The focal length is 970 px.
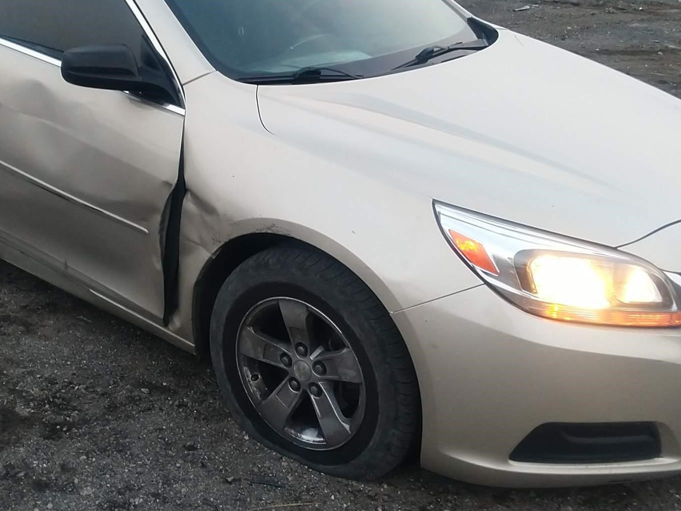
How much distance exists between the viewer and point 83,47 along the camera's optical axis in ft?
10.2

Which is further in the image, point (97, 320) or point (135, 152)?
point (97, 320)

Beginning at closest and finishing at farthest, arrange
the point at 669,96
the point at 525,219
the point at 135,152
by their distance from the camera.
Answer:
the point at 525,219 → the point at 135,152 → the point at 669,96

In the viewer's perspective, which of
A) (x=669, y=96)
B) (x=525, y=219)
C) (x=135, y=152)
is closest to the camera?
(x=525, y=219)

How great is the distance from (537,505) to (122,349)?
1639 mm

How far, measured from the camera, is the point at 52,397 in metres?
3.34

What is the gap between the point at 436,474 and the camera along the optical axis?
10.0 feet

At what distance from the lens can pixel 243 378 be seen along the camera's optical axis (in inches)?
121

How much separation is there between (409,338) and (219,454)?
84 cm

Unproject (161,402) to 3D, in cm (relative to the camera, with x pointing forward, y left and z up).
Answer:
(336, 63, -52)

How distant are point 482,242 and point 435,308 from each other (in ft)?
0.72

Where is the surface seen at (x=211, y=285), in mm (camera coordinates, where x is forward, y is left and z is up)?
(3131, 419, -97)

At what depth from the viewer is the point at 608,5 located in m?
12.8

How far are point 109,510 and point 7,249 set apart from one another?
1360mm

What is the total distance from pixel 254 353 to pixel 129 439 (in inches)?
21.0

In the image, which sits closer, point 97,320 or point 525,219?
point 525,219

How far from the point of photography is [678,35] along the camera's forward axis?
1092cm

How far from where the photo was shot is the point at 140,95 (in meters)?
3.09

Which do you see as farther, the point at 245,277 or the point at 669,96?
the point at 669,96

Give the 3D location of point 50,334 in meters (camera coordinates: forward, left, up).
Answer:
(3.77, 1.15, -0.31)

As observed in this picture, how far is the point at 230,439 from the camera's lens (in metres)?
3.19

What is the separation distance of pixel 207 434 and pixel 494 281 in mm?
1166

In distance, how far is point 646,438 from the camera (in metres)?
2.71
